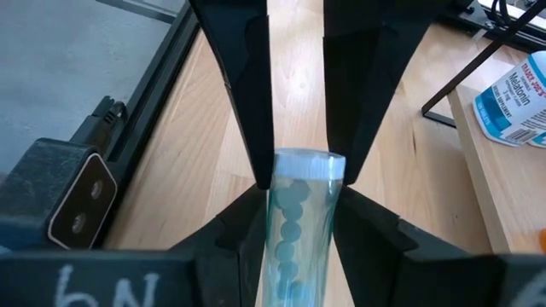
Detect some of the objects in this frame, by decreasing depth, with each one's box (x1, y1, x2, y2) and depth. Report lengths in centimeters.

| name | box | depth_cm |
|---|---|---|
| wooden board | [449, 86, 546, 253] | 21.5 |
| wooden board | [107, 0, 491, 307] | 20.3 |

